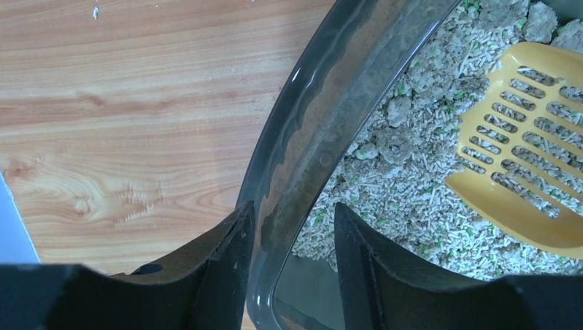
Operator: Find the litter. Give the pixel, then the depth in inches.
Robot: (390, 204), 9.3in
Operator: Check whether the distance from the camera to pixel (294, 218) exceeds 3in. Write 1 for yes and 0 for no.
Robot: 1
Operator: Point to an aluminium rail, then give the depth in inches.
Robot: No aluminium rail in view, so I can't say.
